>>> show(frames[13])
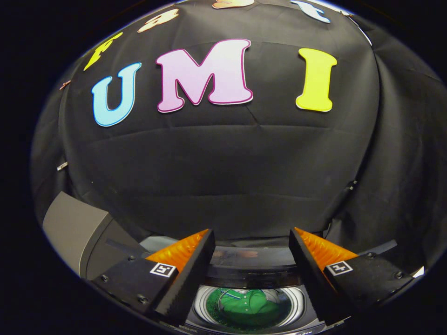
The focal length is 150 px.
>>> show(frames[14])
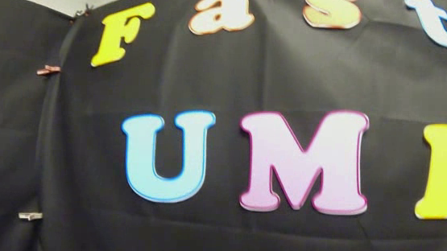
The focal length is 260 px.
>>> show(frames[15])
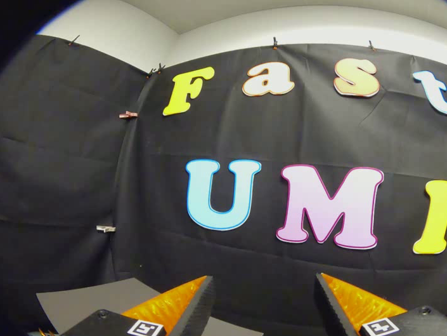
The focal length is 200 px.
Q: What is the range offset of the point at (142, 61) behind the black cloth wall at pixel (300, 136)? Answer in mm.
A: 467 mm
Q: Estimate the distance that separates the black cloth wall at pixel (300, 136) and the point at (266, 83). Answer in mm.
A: 343 mm
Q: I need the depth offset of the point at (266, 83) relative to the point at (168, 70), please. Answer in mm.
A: -337 mm
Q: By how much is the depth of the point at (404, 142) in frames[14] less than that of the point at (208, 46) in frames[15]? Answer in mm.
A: 497 mm
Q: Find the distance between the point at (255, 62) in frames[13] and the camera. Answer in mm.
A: 393 mm
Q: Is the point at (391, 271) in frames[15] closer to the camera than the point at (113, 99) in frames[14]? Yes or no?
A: Yes
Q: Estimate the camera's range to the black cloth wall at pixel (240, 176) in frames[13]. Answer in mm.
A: 619 mm
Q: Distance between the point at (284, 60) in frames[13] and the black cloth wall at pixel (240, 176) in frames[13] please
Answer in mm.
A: 565 mm
